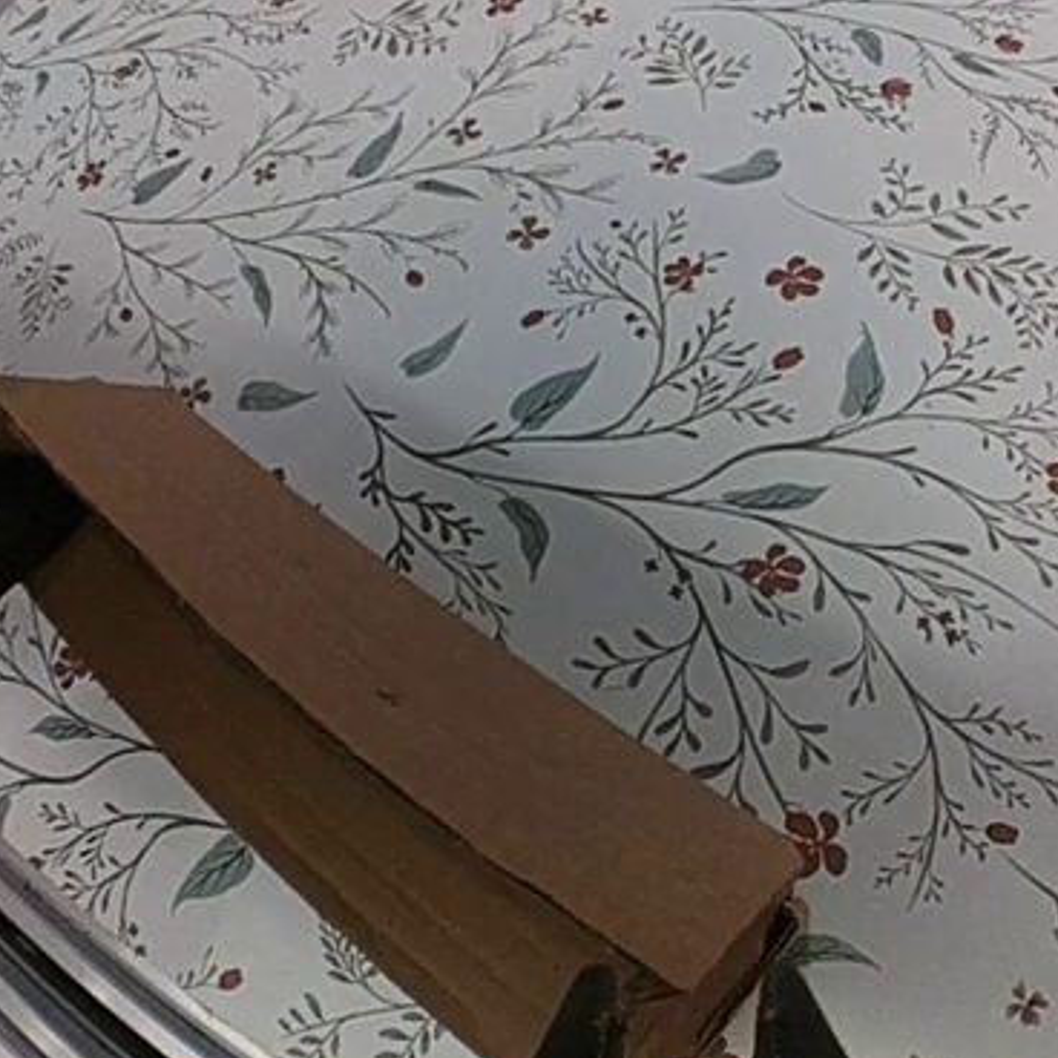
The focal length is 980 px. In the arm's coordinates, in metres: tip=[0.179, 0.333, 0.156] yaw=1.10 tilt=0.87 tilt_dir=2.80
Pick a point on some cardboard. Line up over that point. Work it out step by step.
Cardboard: at (467, 817)
Going straight down, the gripper lands at: (710, 986)
Error right in the image ≈ -0.033 m
Error up in the image ≈ 0.023 m
Image right, in the arm's axes = (cos(yaw), sin(yaw)) = (cos(1.10), sin(1.10)) = (0.454, 0.891)
Image up, in the arm's axes = (-sin(yaw), cos(yaw)) = (-0.891, 0.454)
Move = error right × image right + error up × image up = -0.033 × (0.454, 0.891) + 0.023 × (-0.891, 0.454) = (-0.035, -0.019) m
Goal = tip + move = (0.179, 0.333) + (-0.035, -0.019) = (0.144, 0.314) m
Length of the move = √((-0.035)² + (-0.019)²) = 0.040 m
Lined up before the move (within 0.02 m)? 0.040 ≥ 0.02, so no
